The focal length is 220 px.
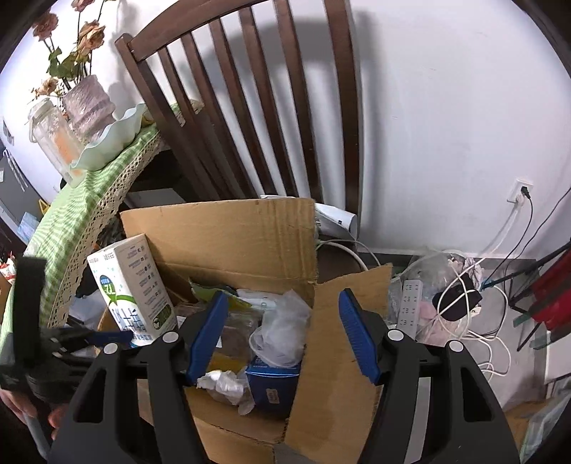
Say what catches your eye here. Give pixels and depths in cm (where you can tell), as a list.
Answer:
- white milk carton (132, 286): 21.9 cm
- power strip (410, 307): 61.7 cm
- small blue box (271, 386): 19.2 cm
- green checked cloth (89, 193)
- open cardboard box (221, 228): 21.6 cm

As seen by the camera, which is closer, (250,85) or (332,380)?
(332,380)

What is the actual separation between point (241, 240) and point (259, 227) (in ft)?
0.09

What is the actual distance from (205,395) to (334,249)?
14.16 inches

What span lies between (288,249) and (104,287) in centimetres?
25.2

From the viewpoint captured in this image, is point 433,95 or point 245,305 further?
point 433,95

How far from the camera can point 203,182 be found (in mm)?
451

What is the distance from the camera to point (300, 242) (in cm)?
19.4

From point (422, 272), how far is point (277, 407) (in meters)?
0.68

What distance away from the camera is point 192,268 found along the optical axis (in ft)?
0.85

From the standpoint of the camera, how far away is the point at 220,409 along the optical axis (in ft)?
0.65

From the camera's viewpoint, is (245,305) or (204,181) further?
(204,181)

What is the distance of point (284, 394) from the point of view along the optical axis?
0.19m

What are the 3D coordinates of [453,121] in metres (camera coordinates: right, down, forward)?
(0.354, -0.240, 0.306)

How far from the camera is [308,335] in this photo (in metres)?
0.17

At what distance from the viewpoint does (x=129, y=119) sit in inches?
11.30

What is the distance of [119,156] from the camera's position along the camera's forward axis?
0.30 meters

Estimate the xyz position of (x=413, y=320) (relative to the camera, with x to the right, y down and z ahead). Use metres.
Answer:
(0.425, 0.275, 0.590)
